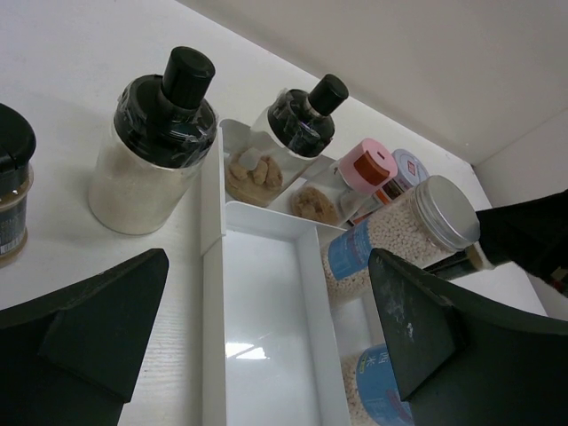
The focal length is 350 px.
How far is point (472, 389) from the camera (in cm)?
7.1
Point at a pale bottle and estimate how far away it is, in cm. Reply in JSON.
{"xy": [152, 173], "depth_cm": 21.1}
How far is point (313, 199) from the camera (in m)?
0.366
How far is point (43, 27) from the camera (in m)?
0.323
